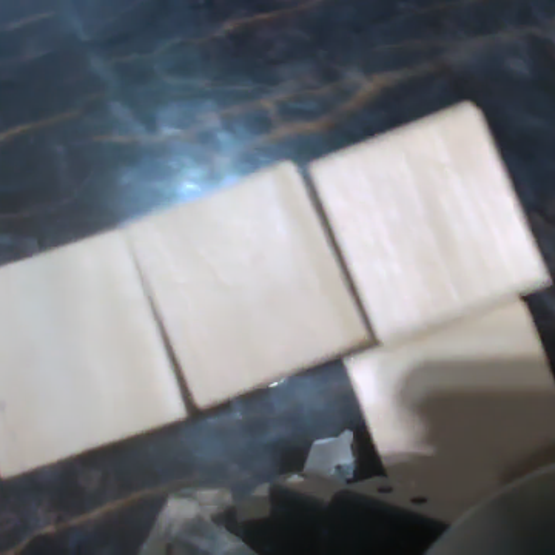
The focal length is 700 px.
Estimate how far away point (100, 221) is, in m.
0.274
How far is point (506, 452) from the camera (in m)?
0.219
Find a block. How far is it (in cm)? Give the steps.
Position in the image: (56, 332)
Opposite edges: (31, 260), (94, 445)
Size in pixels = √((94 - 31)² + (445 - 260)²) = 195 px
Physical size ≈ 6.0 cm
Depth = focal length × physical size / size in pixels = 700 × 6.0 / 195 = 21.5 cm
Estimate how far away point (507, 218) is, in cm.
22.4
